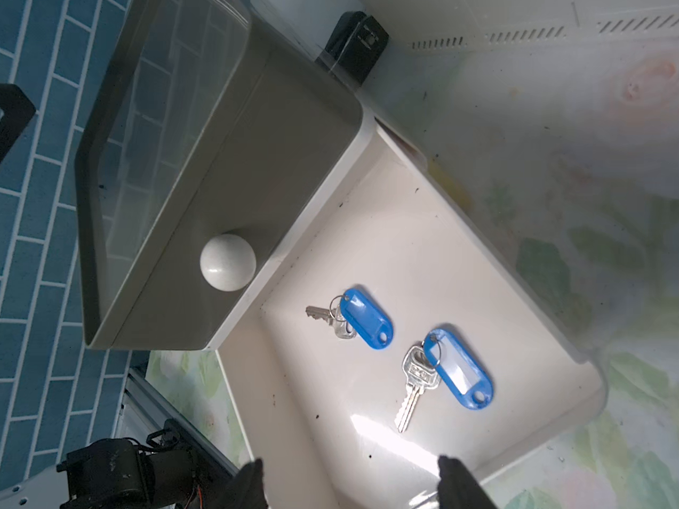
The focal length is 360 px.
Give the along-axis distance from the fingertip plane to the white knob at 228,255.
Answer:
Approximately 10.9 cm
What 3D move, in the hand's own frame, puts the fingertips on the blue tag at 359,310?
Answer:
1.1 cm to the right, 5.0 cm down, 15.3 cm forward
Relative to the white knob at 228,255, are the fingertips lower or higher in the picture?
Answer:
Lower
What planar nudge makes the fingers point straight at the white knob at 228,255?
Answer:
6.1 cm to the left, 1.0 cm up
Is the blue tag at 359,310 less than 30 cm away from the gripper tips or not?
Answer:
Yep
